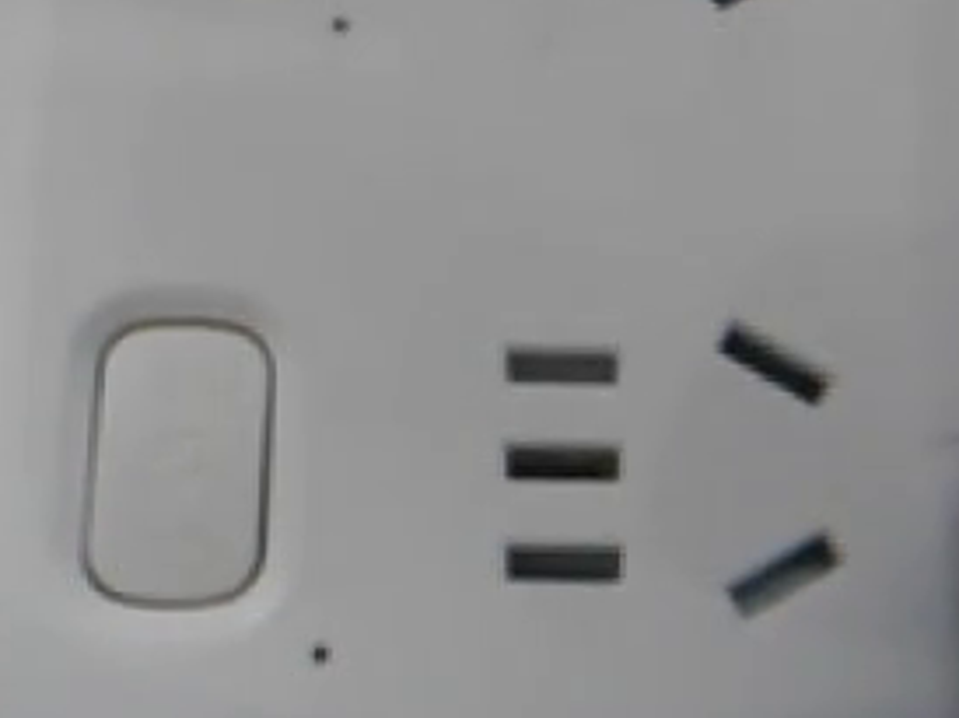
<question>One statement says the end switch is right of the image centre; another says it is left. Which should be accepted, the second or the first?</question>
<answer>the second</answer>
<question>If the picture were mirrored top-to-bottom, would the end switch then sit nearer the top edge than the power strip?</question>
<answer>yes</answer>
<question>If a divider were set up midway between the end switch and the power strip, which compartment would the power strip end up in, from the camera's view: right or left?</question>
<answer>right</answer>
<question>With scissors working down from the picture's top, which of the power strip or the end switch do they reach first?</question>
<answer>the power strip</answer>
